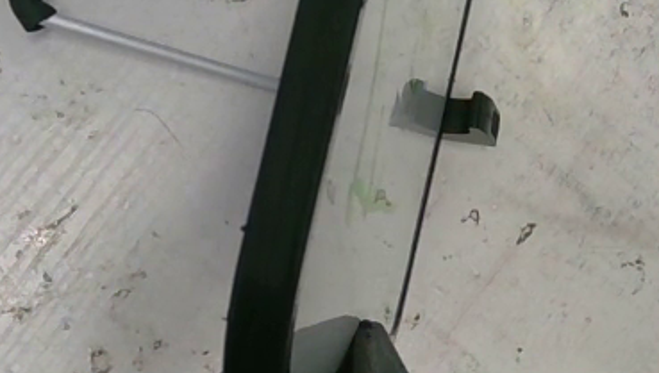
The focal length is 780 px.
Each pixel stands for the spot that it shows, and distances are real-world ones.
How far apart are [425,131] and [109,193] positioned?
0.112 meters

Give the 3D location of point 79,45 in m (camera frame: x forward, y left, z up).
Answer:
(0.265, 0.083, 0.047)

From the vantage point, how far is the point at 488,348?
0.297m

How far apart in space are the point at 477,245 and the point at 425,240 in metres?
0.022

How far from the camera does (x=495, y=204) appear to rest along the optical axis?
301 millimetres

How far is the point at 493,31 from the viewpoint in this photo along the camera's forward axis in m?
0.305

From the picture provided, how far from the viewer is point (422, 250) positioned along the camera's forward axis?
292 millimetres

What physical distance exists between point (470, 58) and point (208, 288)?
0.436ft

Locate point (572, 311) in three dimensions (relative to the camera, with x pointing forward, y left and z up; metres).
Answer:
(0.307, -0.099, -0.051)

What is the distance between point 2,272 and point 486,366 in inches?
7.04

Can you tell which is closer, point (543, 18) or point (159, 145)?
point (159, 145)

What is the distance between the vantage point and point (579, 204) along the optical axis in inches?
12.24

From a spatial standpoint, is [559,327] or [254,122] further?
[559,327]

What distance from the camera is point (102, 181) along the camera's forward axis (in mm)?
264

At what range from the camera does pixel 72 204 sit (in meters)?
0.261

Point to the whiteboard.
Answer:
(290, 170)

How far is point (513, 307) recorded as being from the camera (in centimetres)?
30.1
